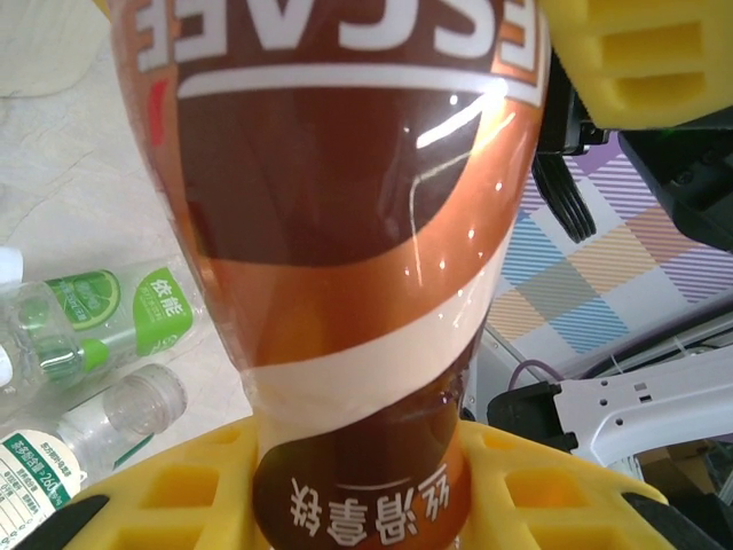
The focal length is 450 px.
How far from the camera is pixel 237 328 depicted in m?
0.063

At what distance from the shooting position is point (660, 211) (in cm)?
56.2

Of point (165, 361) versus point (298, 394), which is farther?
point (165, 361)

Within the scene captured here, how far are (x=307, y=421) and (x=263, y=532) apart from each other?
2.7 centimetres

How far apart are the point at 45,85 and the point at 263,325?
0.418 meters

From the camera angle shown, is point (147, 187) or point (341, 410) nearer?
point (341, 410)

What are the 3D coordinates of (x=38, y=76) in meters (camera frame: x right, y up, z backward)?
(-0.251, 0.156, -0.347)

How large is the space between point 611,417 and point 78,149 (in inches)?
18.92

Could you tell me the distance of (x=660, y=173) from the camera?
17.7cm

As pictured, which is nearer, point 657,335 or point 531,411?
point 531,411

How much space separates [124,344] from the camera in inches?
10.22

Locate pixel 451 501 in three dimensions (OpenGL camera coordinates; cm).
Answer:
(1.5, -3.6, -7.1)

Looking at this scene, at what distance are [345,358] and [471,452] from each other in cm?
3.7

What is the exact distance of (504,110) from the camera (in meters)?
0.053

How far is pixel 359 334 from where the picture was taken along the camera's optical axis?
5.8 centimetres

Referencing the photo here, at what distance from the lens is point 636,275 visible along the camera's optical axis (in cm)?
62.0

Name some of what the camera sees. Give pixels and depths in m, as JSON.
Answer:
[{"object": "green-labelled bottle", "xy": [104, 313], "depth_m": 0.254}]

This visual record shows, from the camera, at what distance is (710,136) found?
16.3 centimetres
